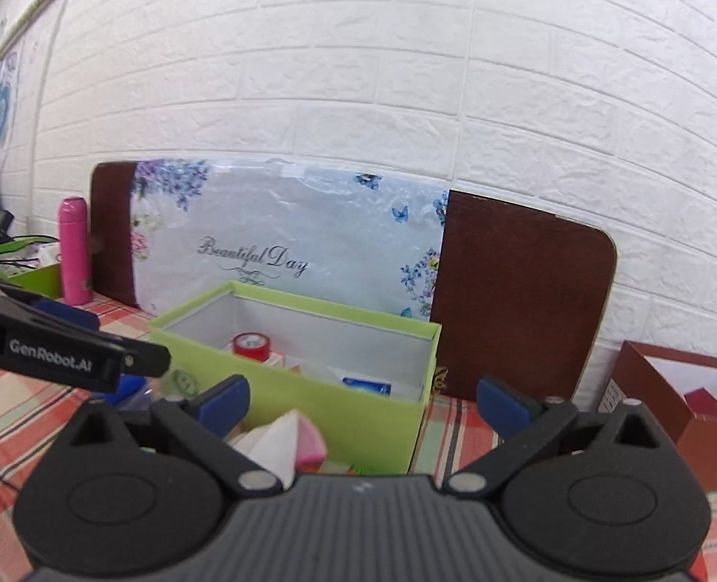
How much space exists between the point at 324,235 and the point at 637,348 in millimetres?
410

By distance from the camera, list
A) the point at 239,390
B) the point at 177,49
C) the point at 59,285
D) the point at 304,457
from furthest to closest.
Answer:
the point at 59,285 → the point at 177,49 → the point at 304,457 → the point at 239,390

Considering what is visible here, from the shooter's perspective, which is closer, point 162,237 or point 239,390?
point 239,390

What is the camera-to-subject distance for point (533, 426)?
73mm

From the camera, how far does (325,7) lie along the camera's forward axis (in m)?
0.360

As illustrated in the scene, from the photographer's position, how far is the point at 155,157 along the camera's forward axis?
0.485 m

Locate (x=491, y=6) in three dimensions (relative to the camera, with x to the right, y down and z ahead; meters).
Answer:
(0.161, -0.346, 0.308)

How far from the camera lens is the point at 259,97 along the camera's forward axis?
16.43 inches

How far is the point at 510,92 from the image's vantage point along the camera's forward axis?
1.109 feet

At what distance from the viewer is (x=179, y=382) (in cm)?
32.4

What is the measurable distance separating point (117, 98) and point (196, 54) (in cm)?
20.8

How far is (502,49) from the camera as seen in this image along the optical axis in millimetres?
324

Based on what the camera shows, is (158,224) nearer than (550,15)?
No

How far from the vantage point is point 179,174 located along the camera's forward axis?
1.483 ft

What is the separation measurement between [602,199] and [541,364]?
212mm

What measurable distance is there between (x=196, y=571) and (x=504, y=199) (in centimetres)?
41.6

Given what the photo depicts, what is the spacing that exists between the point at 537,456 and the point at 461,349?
35.7 cm

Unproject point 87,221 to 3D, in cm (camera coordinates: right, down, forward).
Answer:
(-49.7, -12.8, 50.7)

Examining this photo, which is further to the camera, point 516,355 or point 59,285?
point 59,285

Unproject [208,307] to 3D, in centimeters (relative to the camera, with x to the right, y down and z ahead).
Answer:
(-18.3, 2.0, 41.1)

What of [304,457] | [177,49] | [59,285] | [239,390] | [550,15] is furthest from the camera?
[59,285]

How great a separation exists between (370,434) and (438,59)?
1.327 ft

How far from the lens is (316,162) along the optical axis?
1.384 ft
